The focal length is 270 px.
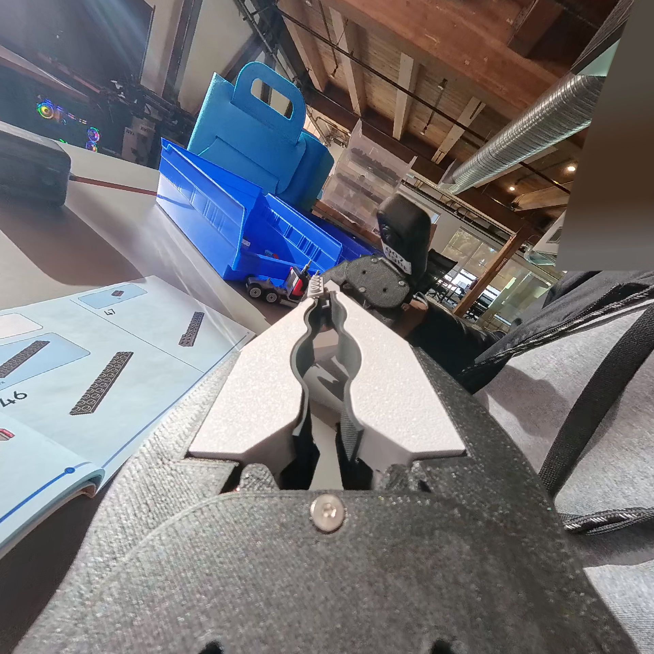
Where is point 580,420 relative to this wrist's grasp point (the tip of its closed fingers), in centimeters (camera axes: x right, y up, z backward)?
(16.5, -7.7, -2.6)

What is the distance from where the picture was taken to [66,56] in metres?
2.886

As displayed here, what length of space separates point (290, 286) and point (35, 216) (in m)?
0.280

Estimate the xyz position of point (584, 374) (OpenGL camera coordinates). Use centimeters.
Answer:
(18.5, -3.4, -19.8)

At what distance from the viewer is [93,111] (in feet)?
8.729

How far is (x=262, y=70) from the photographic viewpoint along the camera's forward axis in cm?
61.6

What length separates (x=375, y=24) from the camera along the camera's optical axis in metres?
3.095

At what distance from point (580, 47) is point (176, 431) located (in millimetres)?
4594

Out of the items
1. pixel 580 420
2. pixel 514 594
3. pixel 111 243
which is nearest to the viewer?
pixel 514 594

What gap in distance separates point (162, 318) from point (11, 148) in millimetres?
221

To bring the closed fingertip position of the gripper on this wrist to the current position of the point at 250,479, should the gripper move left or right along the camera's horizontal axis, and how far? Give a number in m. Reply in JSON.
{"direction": "left", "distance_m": 0.016}

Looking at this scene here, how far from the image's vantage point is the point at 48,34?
106.28 inches

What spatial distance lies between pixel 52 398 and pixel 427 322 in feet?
1.184

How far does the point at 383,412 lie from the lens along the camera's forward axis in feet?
0.240

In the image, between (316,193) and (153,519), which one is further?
(316,193)

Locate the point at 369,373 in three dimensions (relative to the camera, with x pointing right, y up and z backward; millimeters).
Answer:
(13, -14, -86)

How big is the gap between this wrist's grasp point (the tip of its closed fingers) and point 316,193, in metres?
0.807

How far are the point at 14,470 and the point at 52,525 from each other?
0.034m

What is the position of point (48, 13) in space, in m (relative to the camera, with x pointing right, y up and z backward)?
(-2.674, 3.008, -2.635)

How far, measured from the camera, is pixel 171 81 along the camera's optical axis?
4.010 metres

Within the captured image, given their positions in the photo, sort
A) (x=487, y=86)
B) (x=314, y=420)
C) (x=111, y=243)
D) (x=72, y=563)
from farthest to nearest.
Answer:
(x=487, y=86) → (x=111, y=243) → (x=314, y=420) → (x=72, y=563)

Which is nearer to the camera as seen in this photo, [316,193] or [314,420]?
[314,420]

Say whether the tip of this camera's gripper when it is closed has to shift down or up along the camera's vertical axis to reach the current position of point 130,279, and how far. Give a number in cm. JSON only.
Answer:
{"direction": "up", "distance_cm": 3.1}

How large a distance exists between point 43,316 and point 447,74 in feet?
14.750

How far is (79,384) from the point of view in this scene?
161mm

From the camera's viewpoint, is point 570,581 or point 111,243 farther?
point 111,243

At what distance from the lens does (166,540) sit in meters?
0.047
